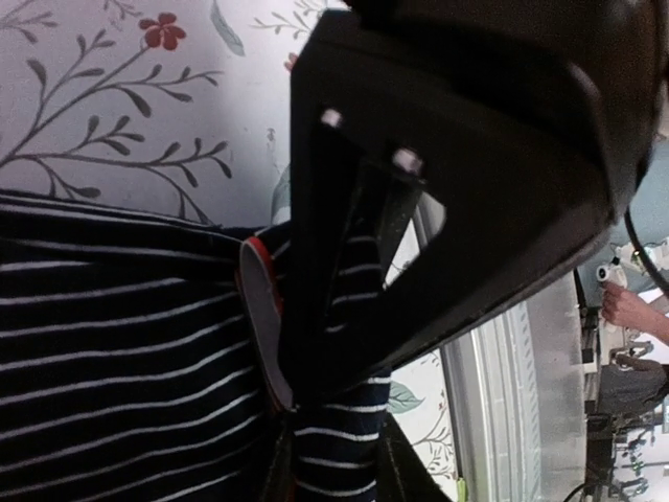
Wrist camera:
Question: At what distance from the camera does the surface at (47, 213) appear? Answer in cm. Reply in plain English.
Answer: The distance from the camera to the surface at (47, 213) is 6.2 cm.

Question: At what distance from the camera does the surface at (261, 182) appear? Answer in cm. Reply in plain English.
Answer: The range from the camera to the surface at (261, 182) is 11.6 cm.

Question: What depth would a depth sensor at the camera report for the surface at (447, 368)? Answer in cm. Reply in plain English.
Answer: From where the picture was taken, the surface at (447, 368) is about 19.3 cm away.

